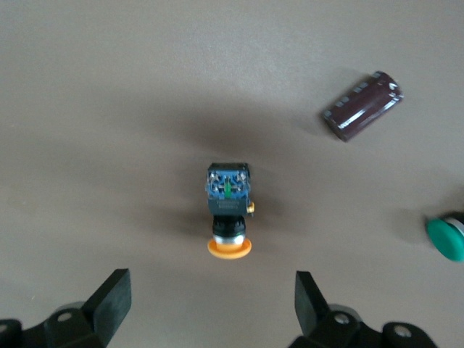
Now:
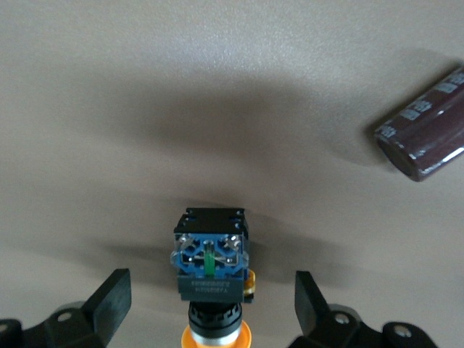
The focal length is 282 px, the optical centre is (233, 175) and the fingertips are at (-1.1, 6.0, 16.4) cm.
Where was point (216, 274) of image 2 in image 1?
[231, 197]
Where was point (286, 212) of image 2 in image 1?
[273, 165]
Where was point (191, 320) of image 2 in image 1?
[215, 229]
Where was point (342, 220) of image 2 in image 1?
[307, 170]
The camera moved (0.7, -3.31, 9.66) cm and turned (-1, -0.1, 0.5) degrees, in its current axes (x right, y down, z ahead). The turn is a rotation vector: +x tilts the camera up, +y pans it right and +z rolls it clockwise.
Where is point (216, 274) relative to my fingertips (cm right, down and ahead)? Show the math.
Match in image 1: (231, 197)
Lens distortion: small
Corrected for the turn = (231, 197) rotated by (1, 0.1, -0.5) degrees = (232, 192)
Shift in y = 192 - 274 = -82 px
Pixels from centre = 192 - 175 = 17 px
Depth = (focal length * move down - pixels from centre * move ahead) / shift = (282 * (-3.31) - 17 * 9.66) / (-82) = (-933.42 - 164.22) / (-82) = -1097.64 / (-82) = 13.4 cm
Right of the camera = (x - centre x) * depth / focal length = (216 - 233) * 13.4 / 282 = -0.8 cm
Down from the camera = (y - centre y) * depth / focal length = (274 - 175) * 13.4 / 282 = 4.7 cm
Offset = (right, down, depth) - fingertips = (-0.8, 4.7, 13.4) - (-1.1, 6.0, 16.4) = (0.3, -1.3, -3.0) cm
Between the fingers? maybe
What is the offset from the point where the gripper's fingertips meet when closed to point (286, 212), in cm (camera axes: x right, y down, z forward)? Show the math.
Match in image 1: (273, 165)
Lens distortion: small
Corrected for the turn = (273, 165) rotated by (1, 0.1, -0.5) degrees = (273, 160)
Shift in y = 160 - 212 = -52 px
Pixels from centre = 160 - 175 = -15 px
Depth = (focal length * move down - pixels from centre * move ahead) / shift = (282 * (-3.31) - (-15) * 9.66) / (-52) = (-933.42 - (-144.9)) / (-52) = -788.52 / (-52) = 15.2 cm
Right of the camera = (x - centre x) * depth / focal length = (286 - 233) * 15.2 / 282 = 2.9 cm
Down from the camera = (y - centre y) * depth / focal length = (212 - 175) * 15.2 / 282 = 2.0 cm
Offset = (right, down, depth) - fingertips = (2.9, 2.0, 15.2) - (-1.1, 6.0, 16.4) = (4.0, -4.0, -1.2) cm
Between the fingers? no
